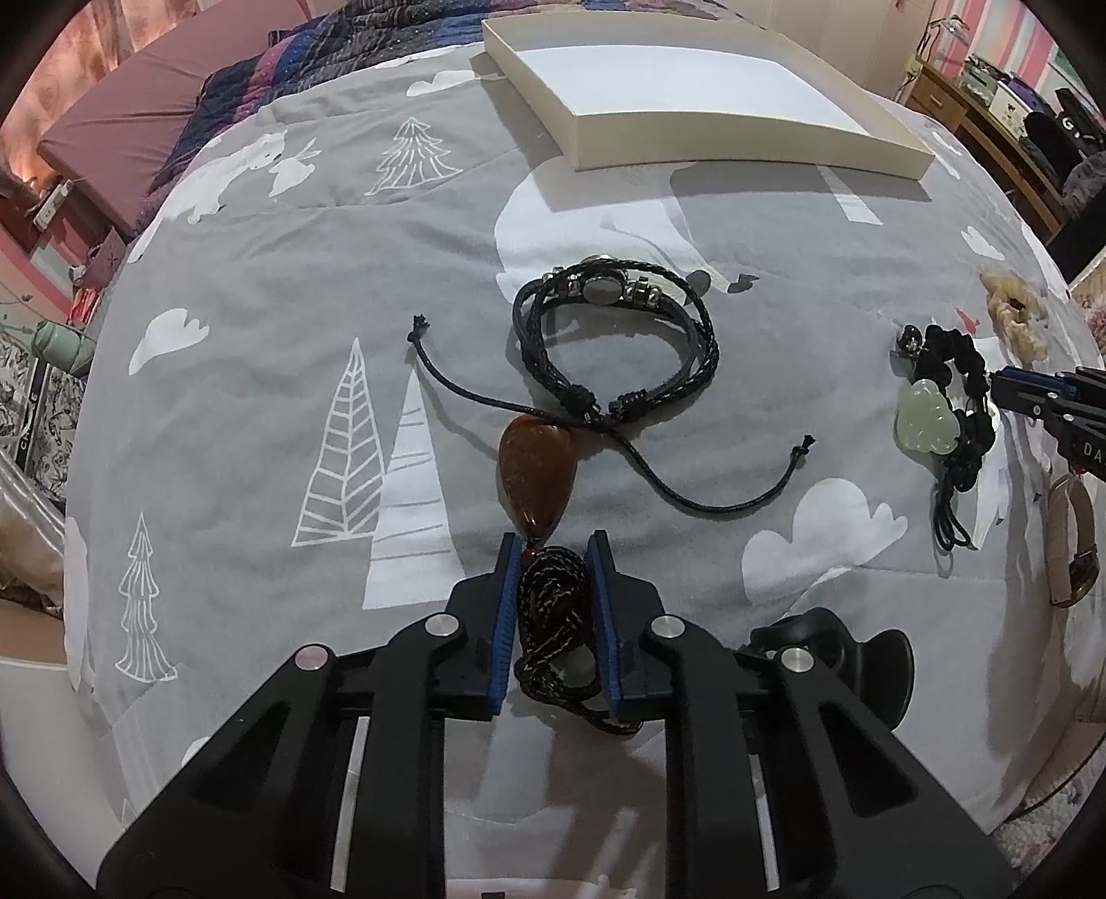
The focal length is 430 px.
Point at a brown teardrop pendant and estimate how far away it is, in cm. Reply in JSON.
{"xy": [538, 476], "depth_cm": 12.8}
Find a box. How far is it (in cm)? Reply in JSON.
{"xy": [726, 149], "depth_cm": 18.3}
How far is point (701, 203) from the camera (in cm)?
17.9
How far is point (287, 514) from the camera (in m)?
0.130
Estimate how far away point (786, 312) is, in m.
0.157
